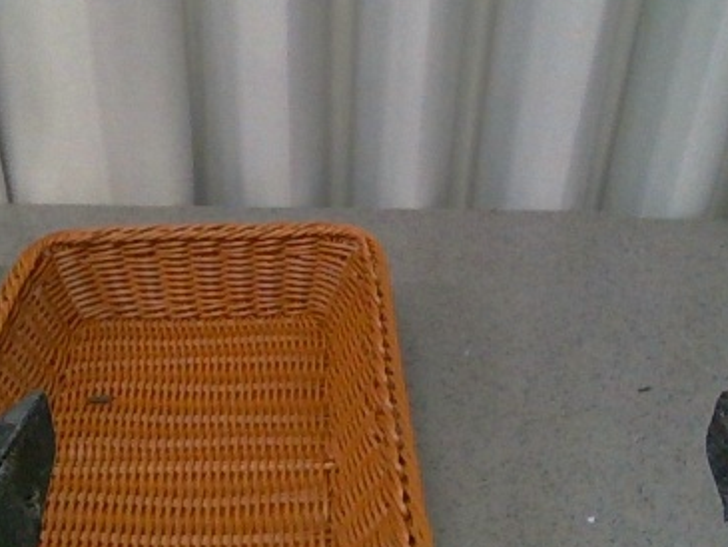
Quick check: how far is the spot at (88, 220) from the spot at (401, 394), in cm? 39.8 centimeters
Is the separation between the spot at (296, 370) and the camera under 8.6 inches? no
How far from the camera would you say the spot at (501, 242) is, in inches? 27.2 inches
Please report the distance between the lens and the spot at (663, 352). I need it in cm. 56.8 centimeters
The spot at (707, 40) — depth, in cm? 66.1 centimeters
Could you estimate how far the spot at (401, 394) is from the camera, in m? 0.420 meters
